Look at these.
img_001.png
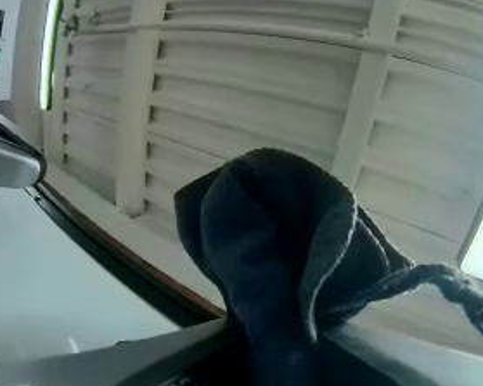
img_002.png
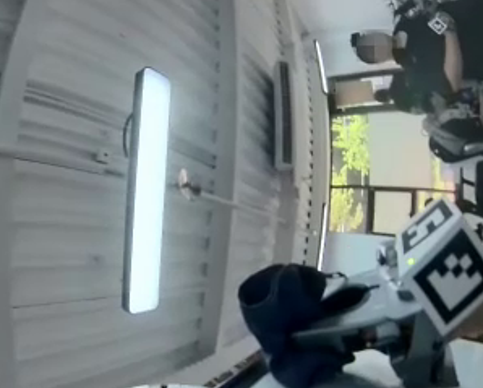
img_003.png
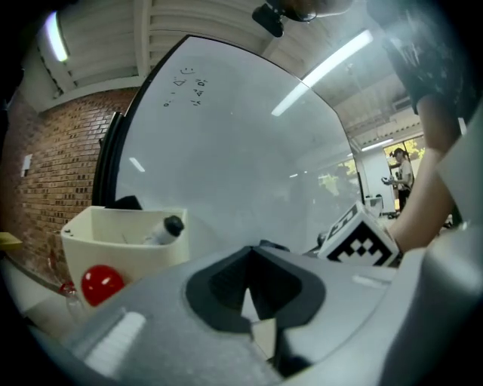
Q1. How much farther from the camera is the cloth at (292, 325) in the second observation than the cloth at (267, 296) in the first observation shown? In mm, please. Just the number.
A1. 124

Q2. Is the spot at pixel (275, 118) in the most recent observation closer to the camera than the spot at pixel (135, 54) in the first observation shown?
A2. Yes

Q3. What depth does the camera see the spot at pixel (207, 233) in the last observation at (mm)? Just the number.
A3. 197

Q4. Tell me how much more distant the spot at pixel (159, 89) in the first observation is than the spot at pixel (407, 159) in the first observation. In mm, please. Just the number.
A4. 680

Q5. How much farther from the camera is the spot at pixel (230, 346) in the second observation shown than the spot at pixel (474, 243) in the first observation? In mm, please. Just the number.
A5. 1496

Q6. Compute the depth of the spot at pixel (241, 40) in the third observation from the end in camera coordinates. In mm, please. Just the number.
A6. 1299

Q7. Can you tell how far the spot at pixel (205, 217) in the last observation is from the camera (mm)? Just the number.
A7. 198

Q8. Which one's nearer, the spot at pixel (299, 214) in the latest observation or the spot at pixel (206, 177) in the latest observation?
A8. spot at pixel (206, 177) in the latest observation

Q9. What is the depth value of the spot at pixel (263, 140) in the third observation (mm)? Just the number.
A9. 278

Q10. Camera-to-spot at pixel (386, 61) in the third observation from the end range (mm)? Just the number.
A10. 807

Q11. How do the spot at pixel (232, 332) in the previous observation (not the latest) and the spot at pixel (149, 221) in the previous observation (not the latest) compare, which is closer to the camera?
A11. spot at pixel (149, 221) in the previous observation (not the latest)

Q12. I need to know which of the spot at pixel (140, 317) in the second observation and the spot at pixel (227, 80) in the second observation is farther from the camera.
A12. spot at pixel (227, 80) in the second observation

